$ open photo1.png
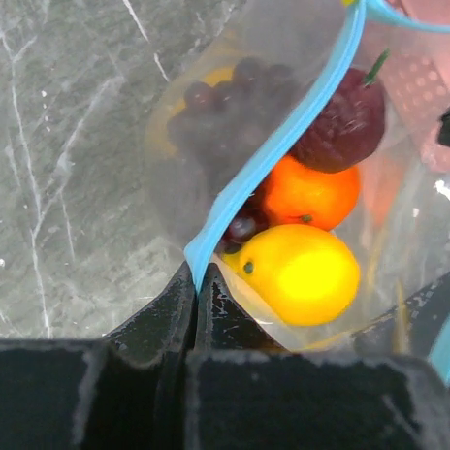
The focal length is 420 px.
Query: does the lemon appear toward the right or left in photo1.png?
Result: right
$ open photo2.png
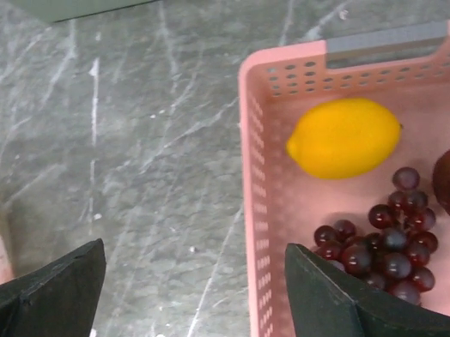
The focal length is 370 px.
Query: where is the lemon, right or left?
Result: right
